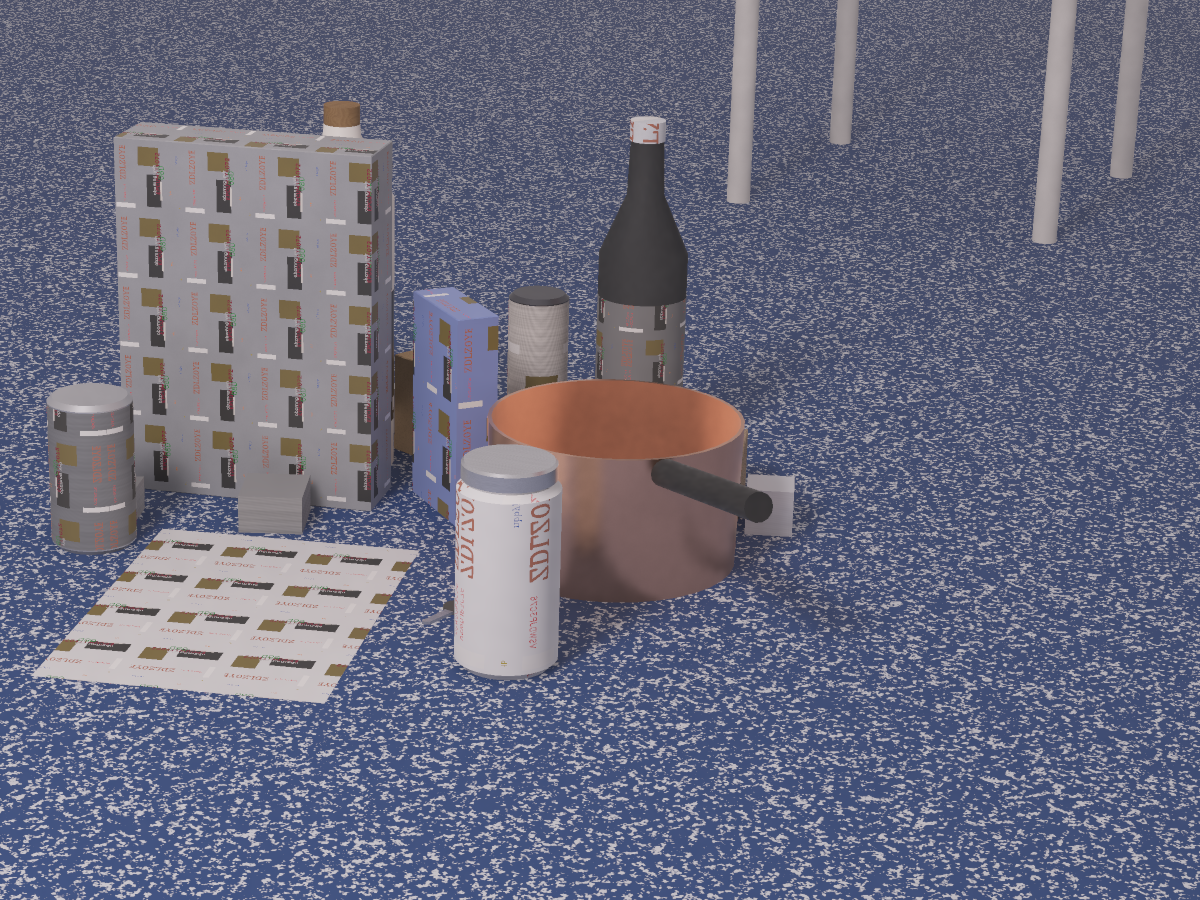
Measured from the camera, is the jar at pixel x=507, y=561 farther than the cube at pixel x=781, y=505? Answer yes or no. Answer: No
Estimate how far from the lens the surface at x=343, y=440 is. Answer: 2.19 meters
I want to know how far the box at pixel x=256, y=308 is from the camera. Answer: 2.16 meters
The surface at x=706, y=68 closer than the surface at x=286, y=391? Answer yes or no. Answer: No
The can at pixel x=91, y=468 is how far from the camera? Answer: 2.06 meters
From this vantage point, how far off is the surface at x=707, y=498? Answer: 1.90 meters
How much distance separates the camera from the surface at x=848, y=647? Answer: 1.96 meters
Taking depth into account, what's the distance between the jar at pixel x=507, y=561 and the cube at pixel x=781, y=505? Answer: 0.38 meters
